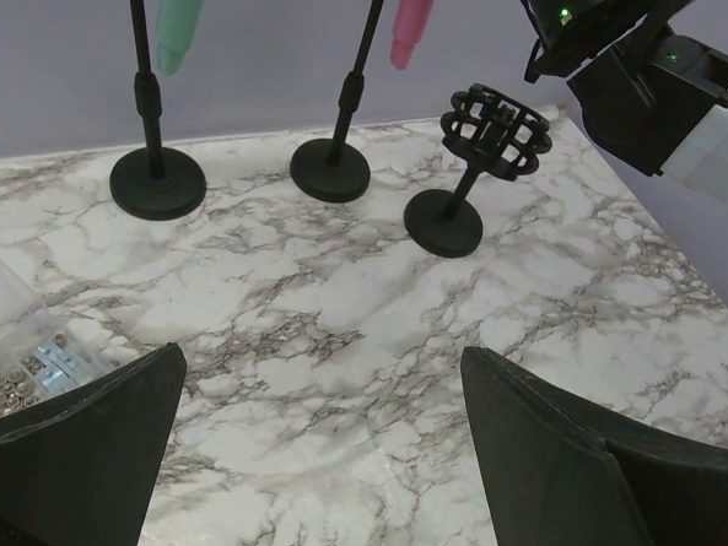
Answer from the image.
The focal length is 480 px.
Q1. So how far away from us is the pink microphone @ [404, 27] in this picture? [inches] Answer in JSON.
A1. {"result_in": 19.0}

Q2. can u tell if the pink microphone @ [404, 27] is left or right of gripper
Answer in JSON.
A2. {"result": "right"}

